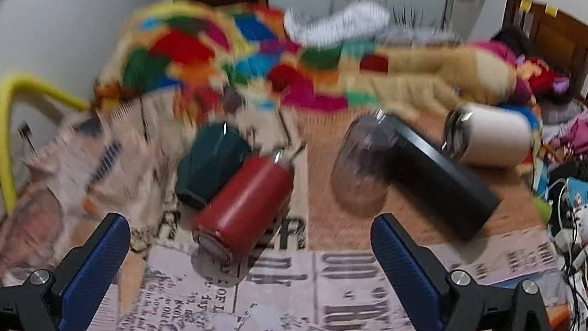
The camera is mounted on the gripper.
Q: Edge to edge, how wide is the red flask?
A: Approximately 5.9 centimetres.
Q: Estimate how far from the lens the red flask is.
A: It's 24.4 centimetres away.
